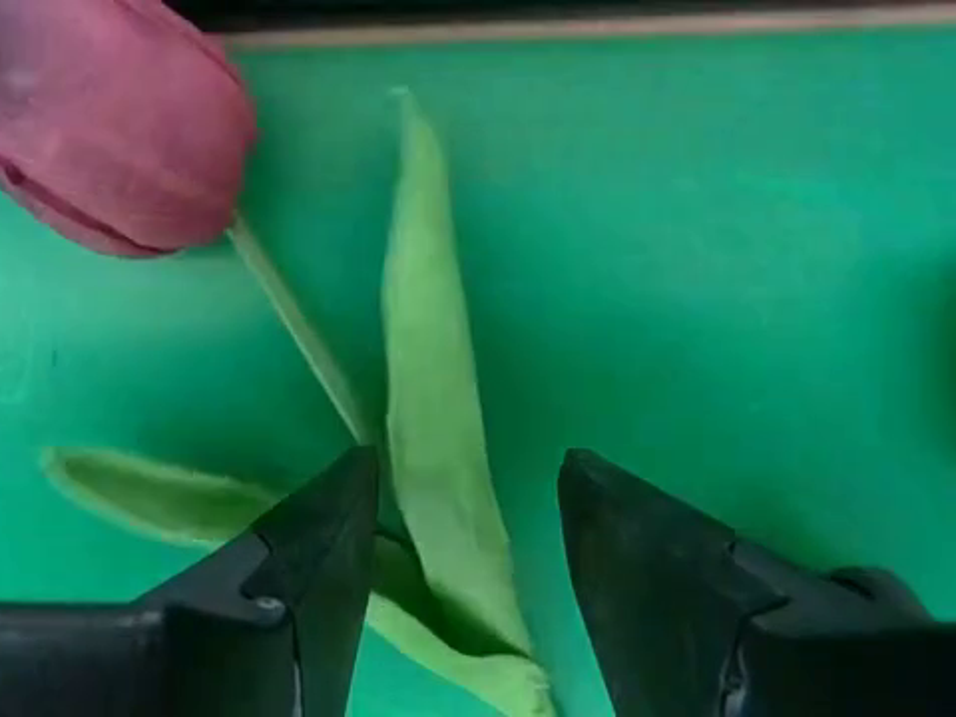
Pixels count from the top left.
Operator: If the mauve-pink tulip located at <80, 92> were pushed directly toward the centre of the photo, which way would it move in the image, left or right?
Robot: right
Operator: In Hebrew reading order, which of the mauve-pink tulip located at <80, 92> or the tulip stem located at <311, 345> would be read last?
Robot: the mauve-pink tulip
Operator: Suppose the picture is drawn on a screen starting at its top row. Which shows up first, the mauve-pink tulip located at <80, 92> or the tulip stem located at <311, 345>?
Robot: the mauve-pink tulip
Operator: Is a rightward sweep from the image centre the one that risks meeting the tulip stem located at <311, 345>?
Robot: no
